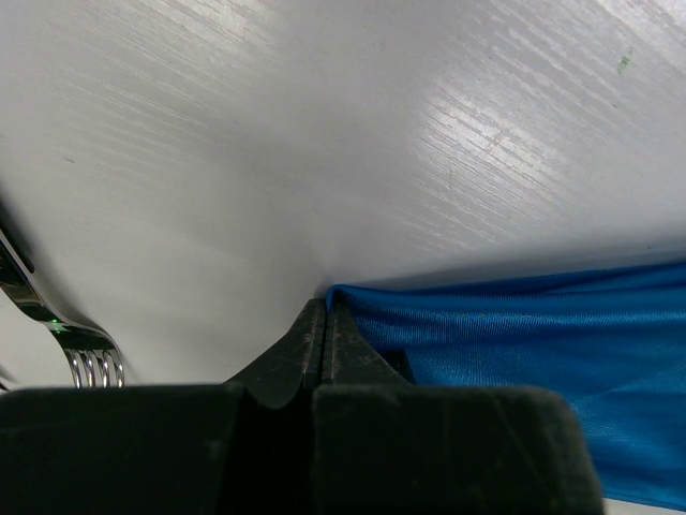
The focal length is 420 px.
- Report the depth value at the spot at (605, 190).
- About 0.109 m.
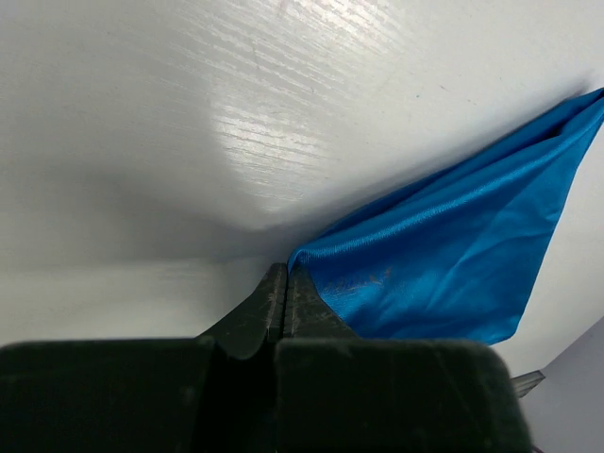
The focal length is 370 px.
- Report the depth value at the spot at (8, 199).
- About 0.101 m.
